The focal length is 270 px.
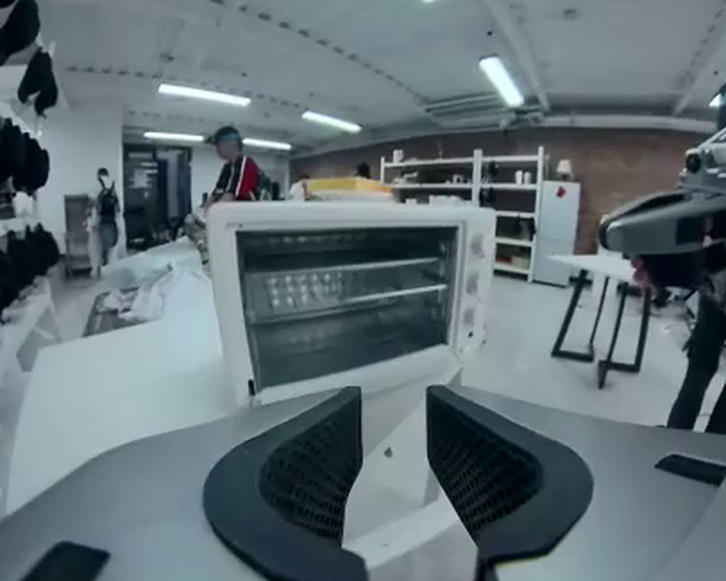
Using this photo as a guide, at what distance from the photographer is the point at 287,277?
1.157 feet

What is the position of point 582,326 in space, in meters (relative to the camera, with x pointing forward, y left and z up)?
(2.105, -2.053, -0.397)

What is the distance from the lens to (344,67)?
104.74 inches

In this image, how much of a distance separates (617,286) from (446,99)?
3.812 m

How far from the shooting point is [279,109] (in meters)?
4.215

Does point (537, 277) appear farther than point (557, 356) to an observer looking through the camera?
Yes

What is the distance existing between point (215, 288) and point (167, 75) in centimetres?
456.9

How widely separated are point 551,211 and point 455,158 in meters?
1.992

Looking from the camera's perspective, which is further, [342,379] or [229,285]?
[342,379]

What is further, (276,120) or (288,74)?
(276,120)

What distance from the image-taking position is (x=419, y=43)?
7.242 ft

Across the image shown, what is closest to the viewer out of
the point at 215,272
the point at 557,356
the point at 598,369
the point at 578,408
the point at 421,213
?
the point at 215,272

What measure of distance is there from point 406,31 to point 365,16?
0.481 m

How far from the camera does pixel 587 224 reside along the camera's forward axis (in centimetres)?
319.4

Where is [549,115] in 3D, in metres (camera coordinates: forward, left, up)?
(3.019, -2.841, 2.630)

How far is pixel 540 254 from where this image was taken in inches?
135.45

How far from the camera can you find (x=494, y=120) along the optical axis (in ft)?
11.784

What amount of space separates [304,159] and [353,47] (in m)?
3.449

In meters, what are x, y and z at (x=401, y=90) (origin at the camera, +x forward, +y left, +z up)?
(3.369, -0.539, 3.010)

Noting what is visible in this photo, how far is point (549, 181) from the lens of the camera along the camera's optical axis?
333.4 cm

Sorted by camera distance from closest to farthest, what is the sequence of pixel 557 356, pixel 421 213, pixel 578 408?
pixel 421 213 → pixel 578 408 → pixel 557 356

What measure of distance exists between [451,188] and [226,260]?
4630 mm

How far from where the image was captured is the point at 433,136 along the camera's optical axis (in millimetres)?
4346
